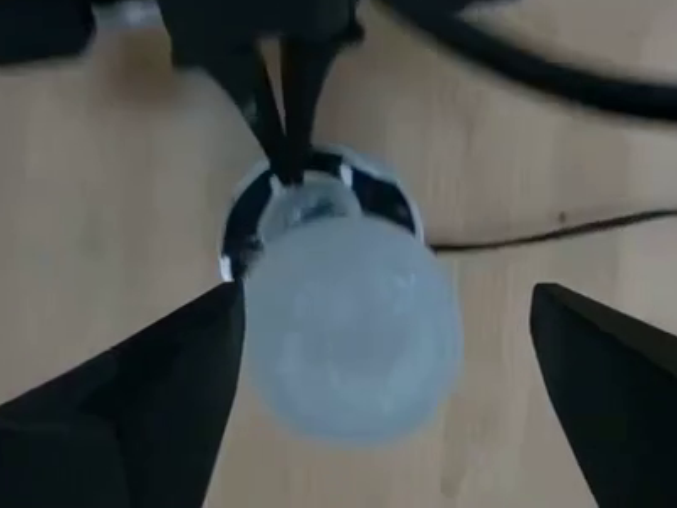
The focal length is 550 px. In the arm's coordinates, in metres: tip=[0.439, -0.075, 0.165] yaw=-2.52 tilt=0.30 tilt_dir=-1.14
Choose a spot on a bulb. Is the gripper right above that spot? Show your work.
Bulb: pixel (353, 316)
Where the gripper would land: (373, 279)
Gap right in the picture ≈ -0.005 m
Gap up in the picture ≈ -0.009 m
Picture right, in the arm's axes = (cos(yaw), sin(yaw)) = (cos(-2.52), sin(-2.52)) = (-0.813, -0.582)
Picture up, in the arm's axes = (-sin(yaw), cos(yaw)) = (0.582, -0.813)
Move = gap right × picture right + gap up × picture up = -0.005 × (-0.813, -0.582) + (-0.009) × (0.582, -0.813) = (-0.001, 0.010) m
New position = tip + move = (0.439, -0.075) + (-0.001, 0.010) = (0.438, -0.065) m
Distance to move = √((-0.001)² + 0.010²) = 0.010 m
Lined up (within 0.02 m)? 0.010 < 0.02, so yes
